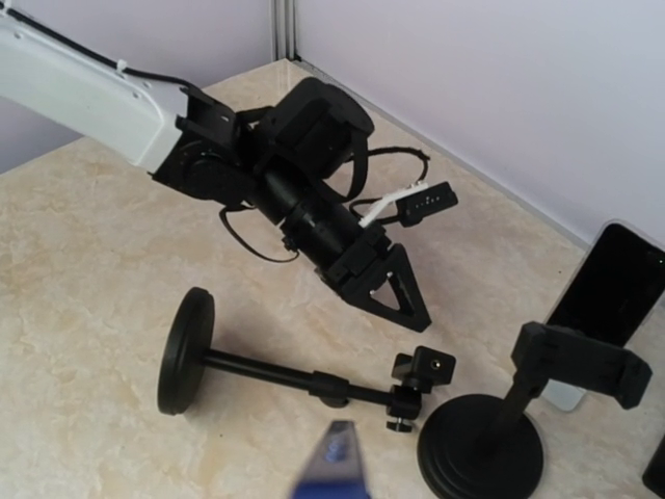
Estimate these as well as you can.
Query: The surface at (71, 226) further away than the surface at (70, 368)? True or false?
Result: True
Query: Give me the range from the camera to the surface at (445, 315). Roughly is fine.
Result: Approximately 0.55 metres
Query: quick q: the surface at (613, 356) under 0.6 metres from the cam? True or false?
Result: True
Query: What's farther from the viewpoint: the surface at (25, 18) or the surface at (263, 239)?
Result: The surface at (263, 239)
